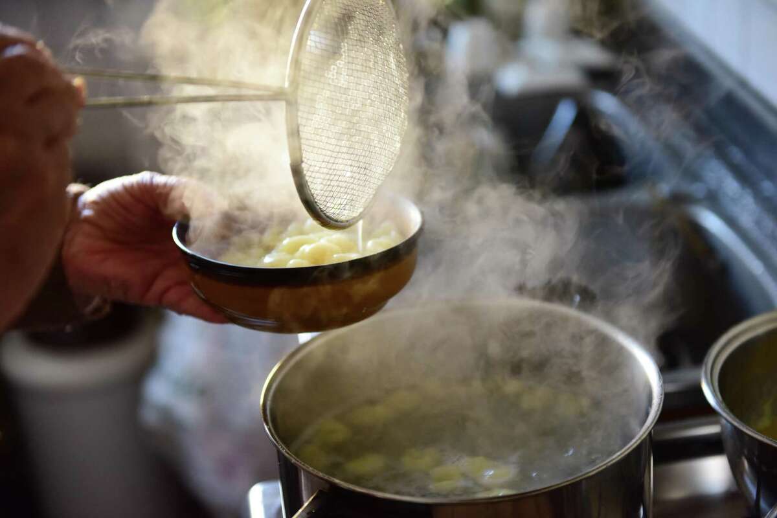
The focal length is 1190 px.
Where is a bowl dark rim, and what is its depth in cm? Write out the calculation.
Position in the image: (300, 272)
Edges: (193, 269), (417, 246)
Span in pixels = sqrt((417 - 193)^2 + (269 - 246)^2) = 225 px
True span ≈ 13.7 cm
Depth = focal length * true span / span in pixels = 1190 * 13.7 / 225 = 72.5 cm
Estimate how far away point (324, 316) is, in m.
0.743
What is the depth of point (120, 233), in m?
0.886
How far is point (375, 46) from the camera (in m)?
0.788
